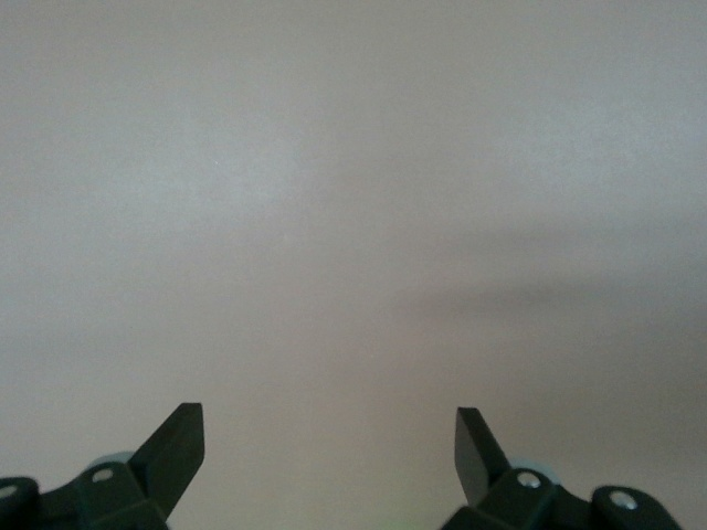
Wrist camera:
Work out how far the surface at <59, 125> is from the camera's viewpoint. In inches, please. -> 22.9
Depth to the surface at <495, 234>, please. In inches, please. -> 23.4
More than 50 inches between the camera and the surface at <662, 61>? Yes or no? -> no
Distance, the surface at <662, 61> to the surface at <590, 188>? In inches, please. -> 7.3
What distance separates the surface at <451, 115> from the surface at <495, 234>? In inches, please. -> 6.8
Looking at this photo, what's the depth of the surface at <590, 188>? In inches, please. -> 23.0
Report the depth value at the surface at <76, 140>. In inches, please. -> 23.0
